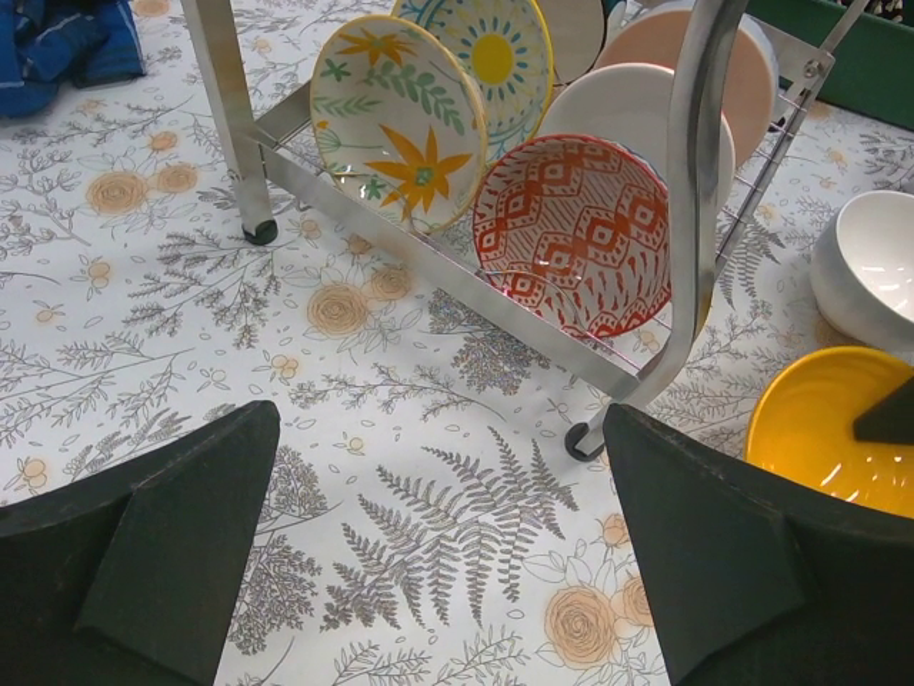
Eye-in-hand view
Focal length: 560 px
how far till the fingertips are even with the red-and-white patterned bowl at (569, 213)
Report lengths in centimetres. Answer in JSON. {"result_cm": 19.0}
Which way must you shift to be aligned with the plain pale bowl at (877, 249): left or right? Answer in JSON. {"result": "right"}
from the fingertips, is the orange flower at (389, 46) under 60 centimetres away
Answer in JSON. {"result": true}
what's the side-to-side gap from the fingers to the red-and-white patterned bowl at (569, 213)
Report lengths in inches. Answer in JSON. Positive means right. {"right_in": 2.9}
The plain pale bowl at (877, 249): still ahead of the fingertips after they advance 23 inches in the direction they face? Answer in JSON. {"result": false}
